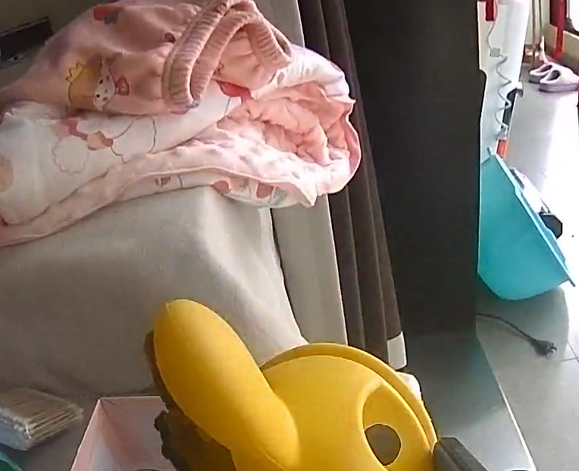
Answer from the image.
1. distance from camera to pixel (344, 318) in centimetres? Digits only.
89.0
2. the depth at pixel (135, 73) in centimetres? Digits only.
40.0
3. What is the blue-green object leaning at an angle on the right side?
A plastic basin or tub
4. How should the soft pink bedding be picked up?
Grip a thick fold firmly and lift slowly so that it doesn't unfold or drag on the floor.
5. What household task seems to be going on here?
It looks like someone may be tidying up a room, though the exact task isn't clear.
6. Report the depth value at the spot at (317, 456). Answer in centimetres. Digits only.
9.6
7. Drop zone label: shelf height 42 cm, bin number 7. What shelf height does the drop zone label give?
42 cm
